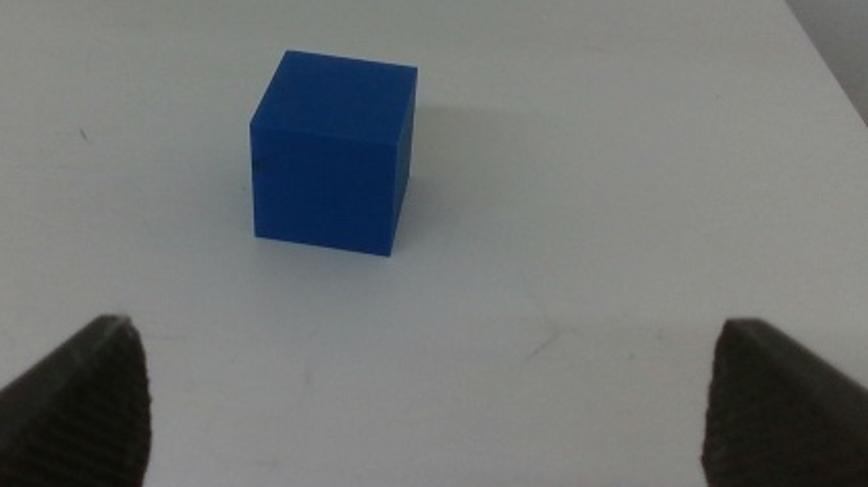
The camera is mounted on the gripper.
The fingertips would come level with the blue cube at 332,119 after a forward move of 0.19 m.
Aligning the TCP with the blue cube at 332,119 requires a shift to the left.
